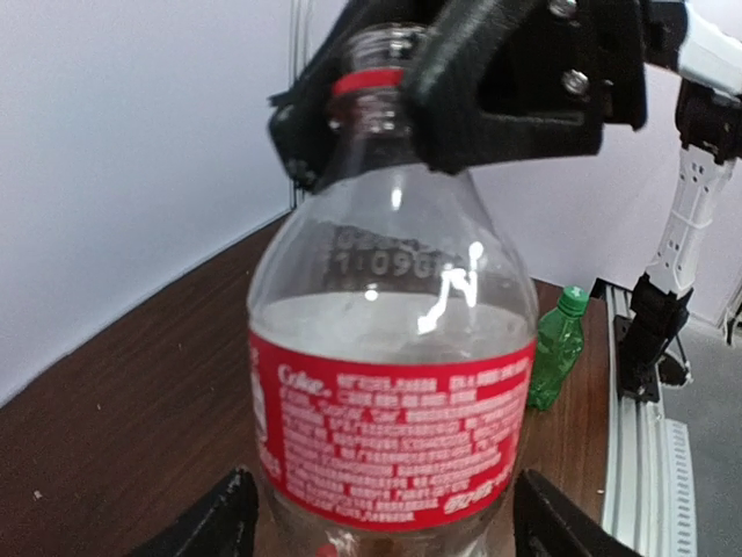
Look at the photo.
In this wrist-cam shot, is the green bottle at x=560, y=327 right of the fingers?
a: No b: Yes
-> b
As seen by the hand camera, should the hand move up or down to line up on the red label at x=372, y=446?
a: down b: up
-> b
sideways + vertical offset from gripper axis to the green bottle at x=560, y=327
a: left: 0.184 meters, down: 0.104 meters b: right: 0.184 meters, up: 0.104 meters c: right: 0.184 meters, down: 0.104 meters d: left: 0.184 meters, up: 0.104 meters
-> c
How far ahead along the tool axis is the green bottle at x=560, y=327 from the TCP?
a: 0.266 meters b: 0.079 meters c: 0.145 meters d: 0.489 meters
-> a
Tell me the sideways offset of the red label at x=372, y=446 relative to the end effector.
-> Left: 0.002 meters.
